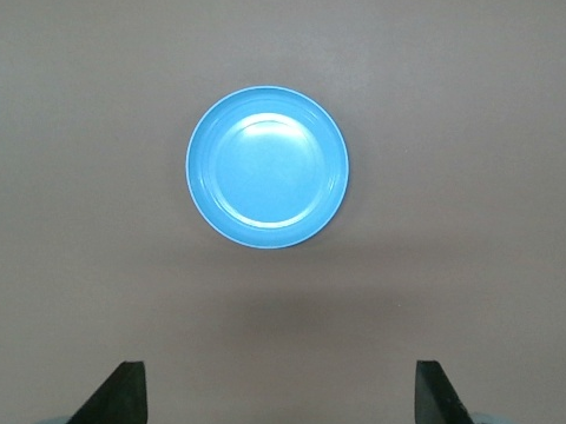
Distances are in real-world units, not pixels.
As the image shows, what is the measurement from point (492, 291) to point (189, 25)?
0.509 metres

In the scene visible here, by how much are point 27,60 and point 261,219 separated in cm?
35.2

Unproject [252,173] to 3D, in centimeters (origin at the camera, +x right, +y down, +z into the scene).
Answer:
(-3.7, -4.8, 57.1)

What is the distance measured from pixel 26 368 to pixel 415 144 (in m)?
0.597

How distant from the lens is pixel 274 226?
0.577 meters

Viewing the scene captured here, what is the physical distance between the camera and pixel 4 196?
0.609 m

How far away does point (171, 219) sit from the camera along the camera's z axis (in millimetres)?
596

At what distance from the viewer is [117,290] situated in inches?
24.27

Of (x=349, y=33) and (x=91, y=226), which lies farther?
(x=91, y=226)

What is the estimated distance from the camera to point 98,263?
0.613 metres

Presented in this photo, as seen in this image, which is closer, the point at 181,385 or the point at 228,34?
the point at 228,34

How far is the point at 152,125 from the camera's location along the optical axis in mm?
580

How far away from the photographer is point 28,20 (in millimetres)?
573

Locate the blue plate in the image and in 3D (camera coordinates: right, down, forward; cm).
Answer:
(269, 169), at (-1.6, -5.4, 56.9)

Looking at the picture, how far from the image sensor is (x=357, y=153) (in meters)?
0.566

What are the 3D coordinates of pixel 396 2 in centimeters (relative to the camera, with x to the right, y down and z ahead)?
(13.7, -25.3, 53.5)

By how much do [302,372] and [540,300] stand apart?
1.070 ft

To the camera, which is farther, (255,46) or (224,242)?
(224,242)
